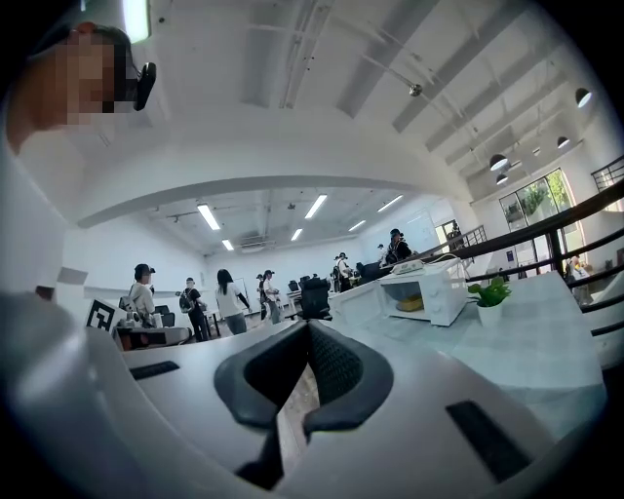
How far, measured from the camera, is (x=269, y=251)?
6.03 metres

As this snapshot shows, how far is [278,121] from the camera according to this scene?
5.078ft

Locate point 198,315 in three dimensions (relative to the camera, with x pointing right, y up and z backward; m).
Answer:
(-2.722, -1.691, -2.905)

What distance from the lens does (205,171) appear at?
1139mm

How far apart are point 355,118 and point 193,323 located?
561.6cm

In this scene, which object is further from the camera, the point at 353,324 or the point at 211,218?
the point at 211,218

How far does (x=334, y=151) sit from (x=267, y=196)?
252.0 centimetres

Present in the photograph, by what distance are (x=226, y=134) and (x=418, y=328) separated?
2.32 meters

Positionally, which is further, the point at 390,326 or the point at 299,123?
the point at 299,123

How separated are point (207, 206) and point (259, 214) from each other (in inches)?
82.17

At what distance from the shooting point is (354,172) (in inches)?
68.42

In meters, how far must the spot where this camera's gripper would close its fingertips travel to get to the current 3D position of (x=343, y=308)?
0.74

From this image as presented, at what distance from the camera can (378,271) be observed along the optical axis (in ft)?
4.60

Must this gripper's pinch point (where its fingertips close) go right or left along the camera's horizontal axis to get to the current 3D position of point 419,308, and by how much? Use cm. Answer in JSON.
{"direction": "right", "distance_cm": 62.1}

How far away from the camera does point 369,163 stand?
190.2cm

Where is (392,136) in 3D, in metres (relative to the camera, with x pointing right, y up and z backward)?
(1.788, 2.371, -2.513)

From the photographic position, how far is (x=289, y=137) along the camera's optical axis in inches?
60.49

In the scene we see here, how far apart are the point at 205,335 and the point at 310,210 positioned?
4270 millimetres

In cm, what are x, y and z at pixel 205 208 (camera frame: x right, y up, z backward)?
(-203.9, 74.5, -248.0)

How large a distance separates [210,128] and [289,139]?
37.64 inches

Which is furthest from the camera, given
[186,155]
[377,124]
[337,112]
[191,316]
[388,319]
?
[191,316]

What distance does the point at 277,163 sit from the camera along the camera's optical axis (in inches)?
55.26

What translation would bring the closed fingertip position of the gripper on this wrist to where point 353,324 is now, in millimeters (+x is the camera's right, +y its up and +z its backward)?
(253, -388, -653)

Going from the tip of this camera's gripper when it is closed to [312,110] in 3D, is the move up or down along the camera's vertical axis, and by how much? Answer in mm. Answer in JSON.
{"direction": "up", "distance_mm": 2145}

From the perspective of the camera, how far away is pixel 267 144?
1421 millimetres

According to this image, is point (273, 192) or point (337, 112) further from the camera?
point (273, 192)

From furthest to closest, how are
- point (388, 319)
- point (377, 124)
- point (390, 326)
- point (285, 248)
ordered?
point (285, 248), point (377, 124), point (388, 319), point (390, 326)
